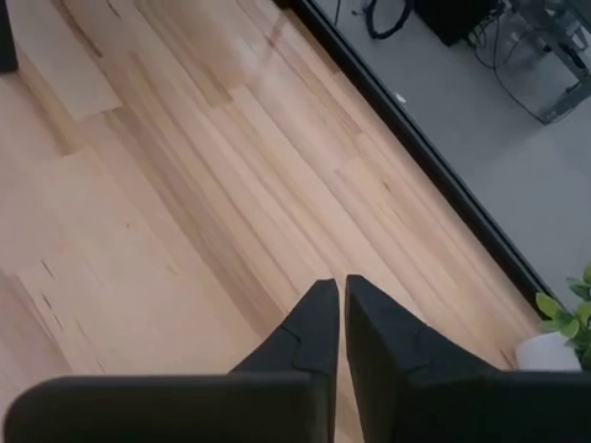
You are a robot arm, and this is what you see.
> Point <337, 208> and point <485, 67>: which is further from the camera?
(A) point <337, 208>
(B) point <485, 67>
(B)
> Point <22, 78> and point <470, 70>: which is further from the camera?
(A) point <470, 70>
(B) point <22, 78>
(A)
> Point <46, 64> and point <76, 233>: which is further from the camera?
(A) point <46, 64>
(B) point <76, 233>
(A)
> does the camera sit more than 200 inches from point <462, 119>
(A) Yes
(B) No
(B)
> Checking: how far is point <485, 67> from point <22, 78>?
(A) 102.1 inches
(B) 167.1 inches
(A)
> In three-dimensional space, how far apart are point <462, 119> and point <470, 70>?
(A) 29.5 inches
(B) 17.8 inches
(B)
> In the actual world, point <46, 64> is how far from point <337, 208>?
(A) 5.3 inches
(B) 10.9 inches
(B)
